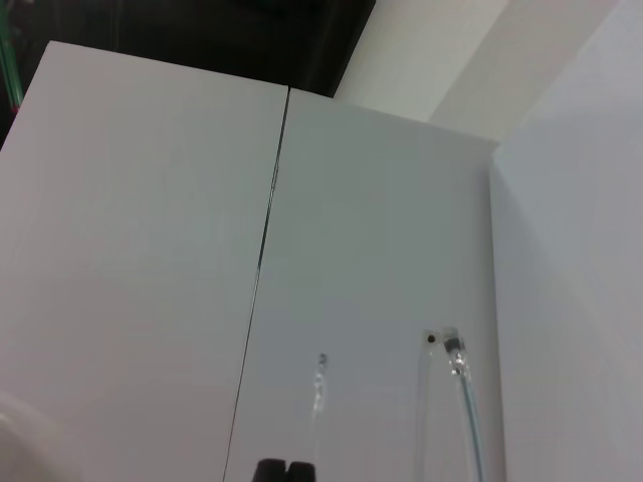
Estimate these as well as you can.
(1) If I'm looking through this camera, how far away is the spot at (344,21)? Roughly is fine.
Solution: 117 in
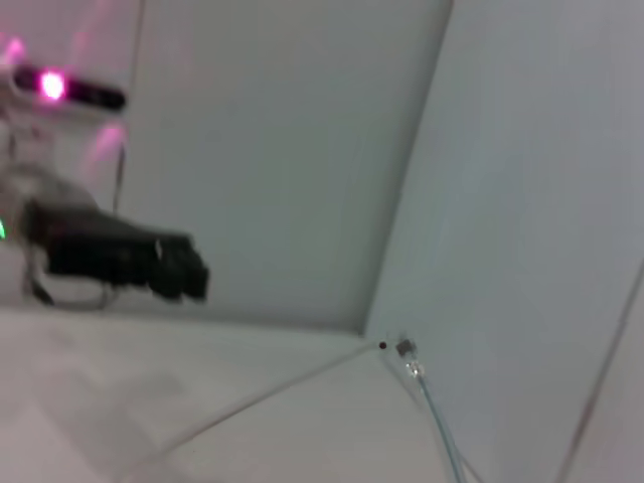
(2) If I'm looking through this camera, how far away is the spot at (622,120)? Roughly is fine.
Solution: 20 in
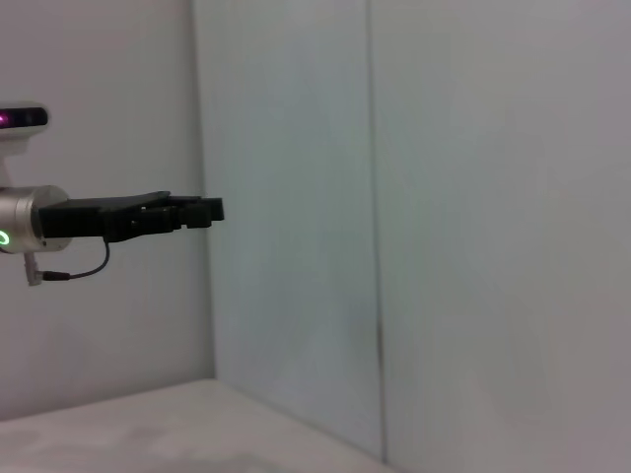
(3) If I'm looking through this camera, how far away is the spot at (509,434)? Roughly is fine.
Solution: 20 in
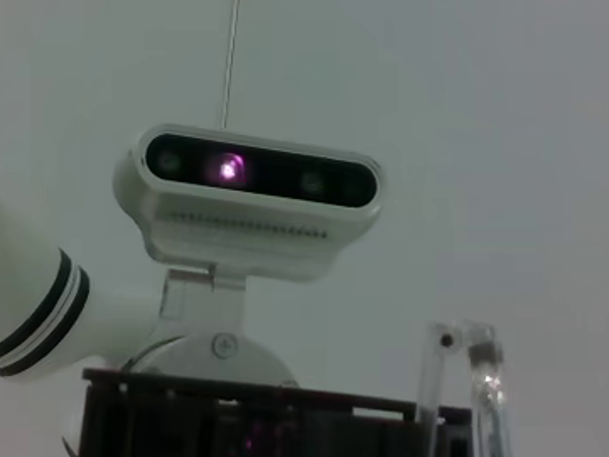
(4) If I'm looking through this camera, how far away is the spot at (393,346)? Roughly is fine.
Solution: 30 in
